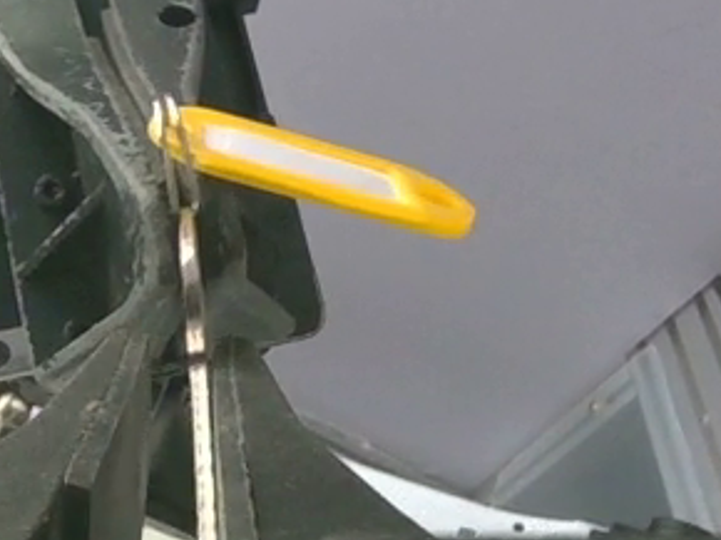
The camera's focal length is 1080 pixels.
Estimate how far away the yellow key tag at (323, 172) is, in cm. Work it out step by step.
Actual span: about 4.8 cm
Endpoints: (150, 126), (474, 212)
Span in pixels = sqrt((474 - 150)^2 + (212 - 126)^2) = 335 px
Distance from the camera = focal length * actual span / span in pixels = 1080 * 4.8 / 335 = 15.5 cm
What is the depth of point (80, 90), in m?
0.190
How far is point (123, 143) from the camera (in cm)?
16.6
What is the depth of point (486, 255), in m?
0.794
